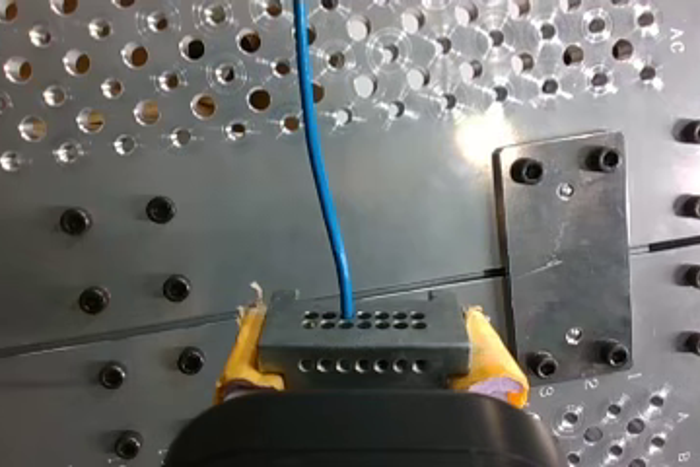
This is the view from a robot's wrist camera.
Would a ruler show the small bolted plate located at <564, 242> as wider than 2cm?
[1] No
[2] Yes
2
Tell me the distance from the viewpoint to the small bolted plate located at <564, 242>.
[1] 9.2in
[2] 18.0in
1
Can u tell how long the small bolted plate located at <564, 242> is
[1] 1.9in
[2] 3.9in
2
